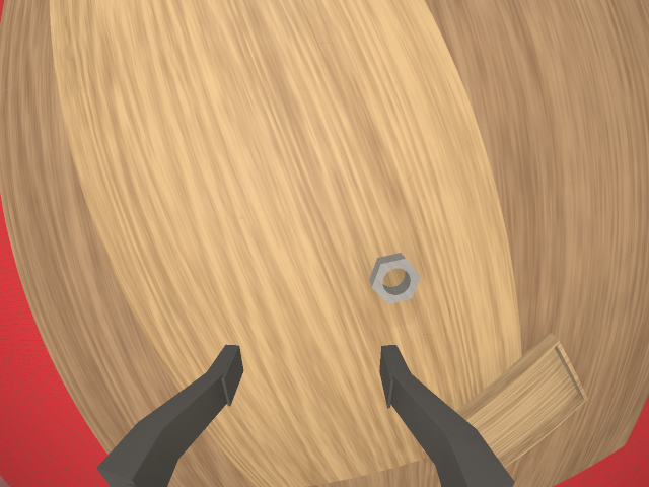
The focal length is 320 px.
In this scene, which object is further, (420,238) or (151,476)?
(420,238)

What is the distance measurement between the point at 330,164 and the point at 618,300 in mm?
353

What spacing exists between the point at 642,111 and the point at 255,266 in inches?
17.21

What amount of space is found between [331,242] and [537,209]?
0.180 metres

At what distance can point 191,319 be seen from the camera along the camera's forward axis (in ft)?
0.831

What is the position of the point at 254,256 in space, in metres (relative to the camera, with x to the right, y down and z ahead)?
(-0.054, 0.010, 0.240)

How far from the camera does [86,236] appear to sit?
0.785 ft

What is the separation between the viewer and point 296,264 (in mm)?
241

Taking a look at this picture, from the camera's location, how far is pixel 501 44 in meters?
0.198

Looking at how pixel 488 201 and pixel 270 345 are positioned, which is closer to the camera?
pixel 488 201

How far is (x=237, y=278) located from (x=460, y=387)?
0.231 m

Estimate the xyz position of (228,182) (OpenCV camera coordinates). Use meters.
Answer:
(-0.072, -0.046, 0.227)

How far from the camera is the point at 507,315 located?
24.9cm

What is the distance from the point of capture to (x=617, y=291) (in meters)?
0.245

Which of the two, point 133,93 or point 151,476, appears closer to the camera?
point 151,476

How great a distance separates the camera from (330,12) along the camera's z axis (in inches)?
7.75

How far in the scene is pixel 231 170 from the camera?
8.88 inches
